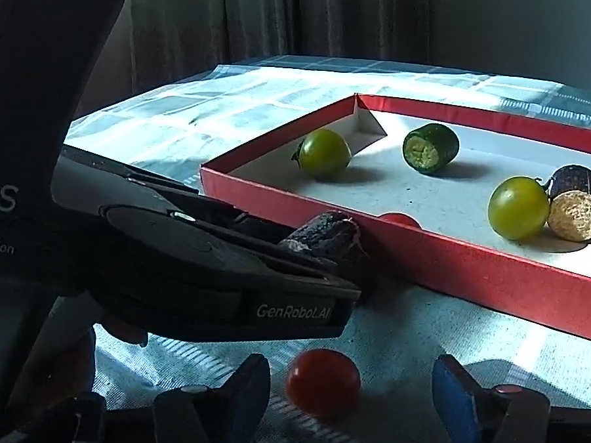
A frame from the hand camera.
How wide is the small red tomato at (321, 383) from the gripper's point of view? I need it in millimeters. Roughly is fine. -> 27 mm
